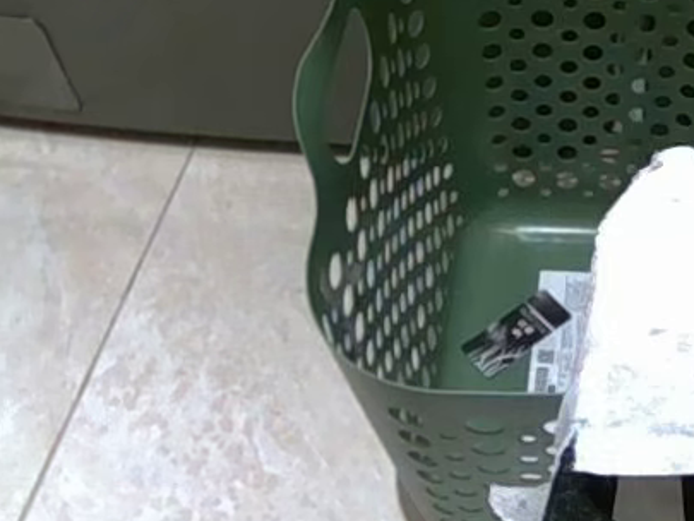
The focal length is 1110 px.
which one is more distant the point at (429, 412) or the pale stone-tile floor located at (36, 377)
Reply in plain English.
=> Of the point at (429, 412) and the pale stone-tile floor located at (36, 377), the more distant from the viewpoint is the pale stone-tile floor located at (36, 377).
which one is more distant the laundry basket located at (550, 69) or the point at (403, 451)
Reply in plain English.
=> Of the laundry basket located at (550, 69) and the point at (403, 451), the more distant from the viewpoint is the laundry basket located at (550, 69).
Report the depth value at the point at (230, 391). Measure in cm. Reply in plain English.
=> From the lens, the point at (230, 391) is about 92.3 centimetres away.
